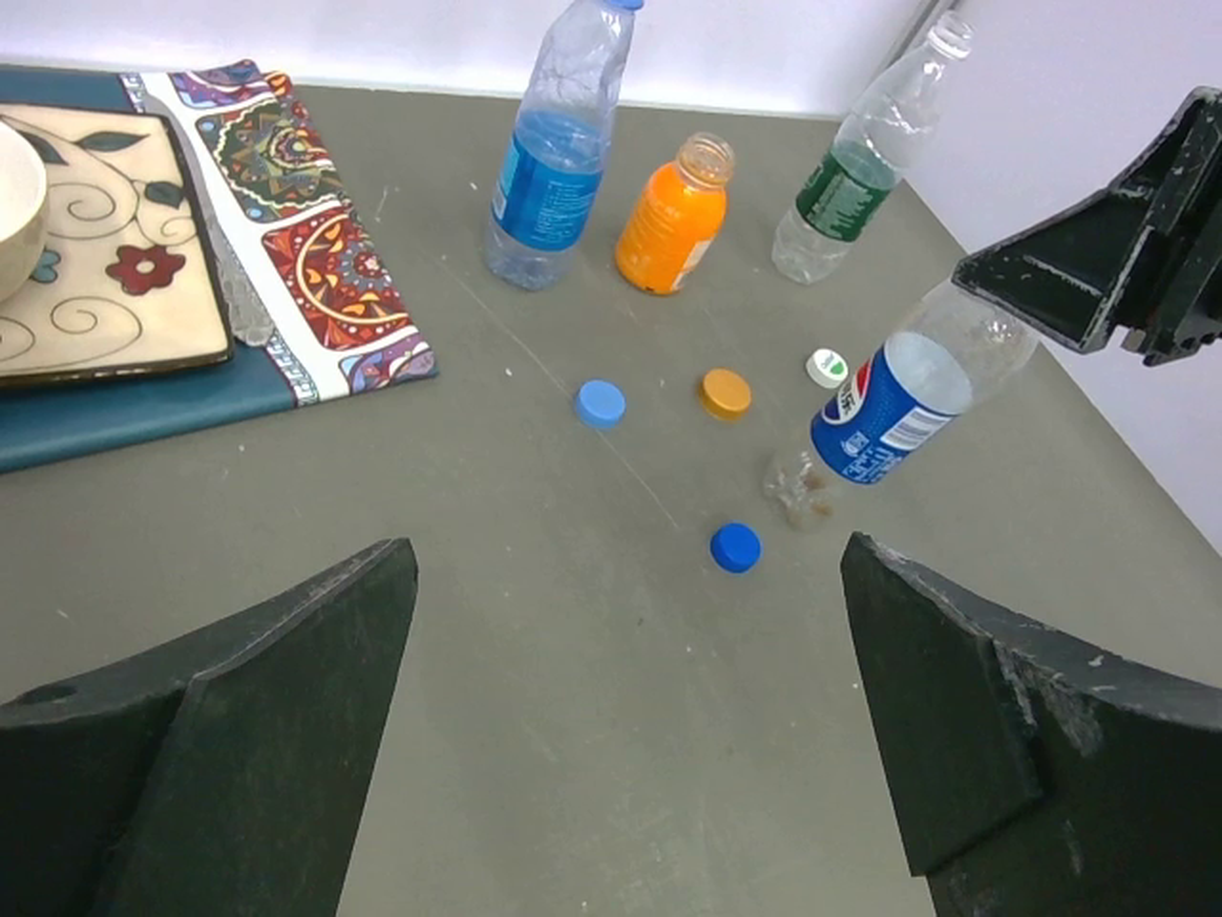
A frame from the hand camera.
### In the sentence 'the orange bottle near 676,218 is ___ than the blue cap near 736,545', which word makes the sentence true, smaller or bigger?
bigger

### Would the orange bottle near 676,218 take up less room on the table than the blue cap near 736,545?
no

